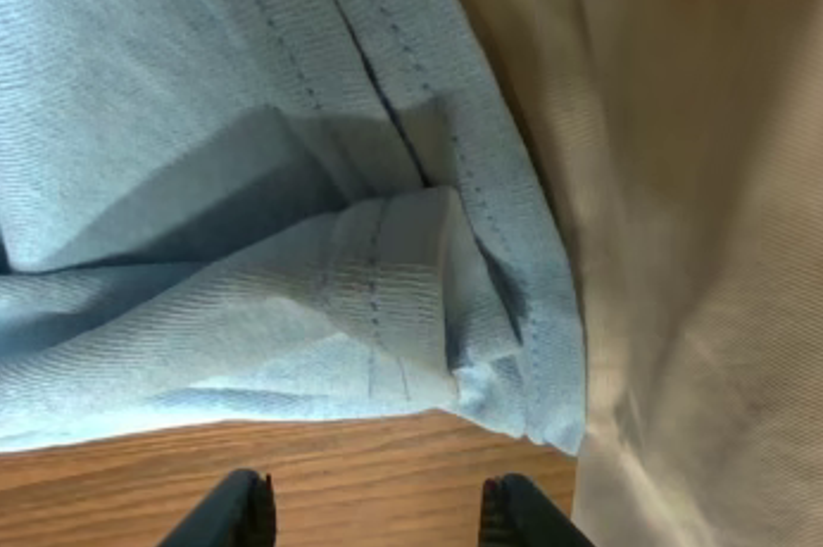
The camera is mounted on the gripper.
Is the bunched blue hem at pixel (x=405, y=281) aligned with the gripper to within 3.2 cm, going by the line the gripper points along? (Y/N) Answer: Y
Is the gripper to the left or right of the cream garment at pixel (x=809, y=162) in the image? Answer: left
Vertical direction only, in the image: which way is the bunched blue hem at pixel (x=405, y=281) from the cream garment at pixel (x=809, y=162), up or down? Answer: down
